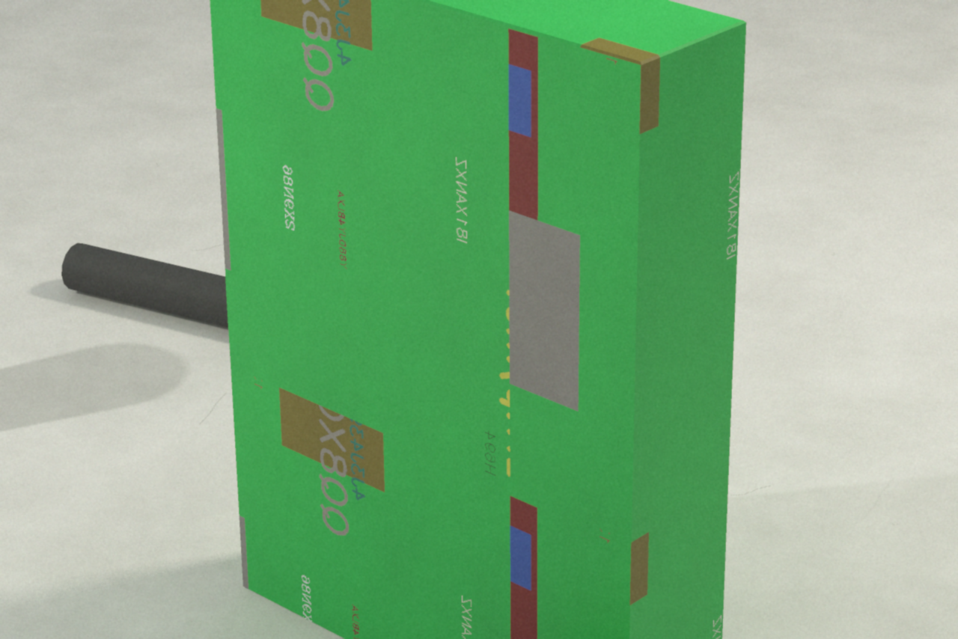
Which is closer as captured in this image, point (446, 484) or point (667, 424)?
point (667, 424)

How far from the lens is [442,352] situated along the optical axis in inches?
36.03

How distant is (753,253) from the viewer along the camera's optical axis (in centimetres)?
135.2

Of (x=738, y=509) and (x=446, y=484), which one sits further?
(x=738, y=509)

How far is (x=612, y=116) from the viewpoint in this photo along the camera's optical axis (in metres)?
0.82

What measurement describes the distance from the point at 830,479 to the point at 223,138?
0.34m

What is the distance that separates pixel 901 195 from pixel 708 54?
0.61 m

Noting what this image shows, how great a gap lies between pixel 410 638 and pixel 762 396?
0.28 metres

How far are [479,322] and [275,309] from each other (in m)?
0.11

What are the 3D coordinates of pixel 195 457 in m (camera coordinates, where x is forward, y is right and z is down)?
(1.152, -0.129, 0.063)

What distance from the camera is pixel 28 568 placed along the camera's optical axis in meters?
1.07

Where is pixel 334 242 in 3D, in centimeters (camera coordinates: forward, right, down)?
(93.6, -5.3, -2.9)

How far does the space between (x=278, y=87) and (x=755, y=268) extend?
0.46 meters

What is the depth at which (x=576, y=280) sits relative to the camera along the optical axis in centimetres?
85.6

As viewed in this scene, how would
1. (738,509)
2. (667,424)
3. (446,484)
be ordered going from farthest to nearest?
1. (738,509)
2. (446,484)
3. (667,424)

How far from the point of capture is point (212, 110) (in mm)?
1551

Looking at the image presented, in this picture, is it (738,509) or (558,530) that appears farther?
(738,509)

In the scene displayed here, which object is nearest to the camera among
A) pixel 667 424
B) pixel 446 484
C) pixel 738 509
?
pixel 667 424

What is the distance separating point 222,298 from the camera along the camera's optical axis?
125.8 cm

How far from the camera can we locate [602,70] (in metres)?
0.82

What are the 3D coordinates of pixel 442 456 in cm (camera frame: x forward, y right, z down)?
(93.4, -1.3, 5.1)

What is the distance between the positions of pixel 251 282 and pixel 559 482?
160mm

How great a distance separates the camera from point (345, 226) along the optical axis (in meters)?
0.93
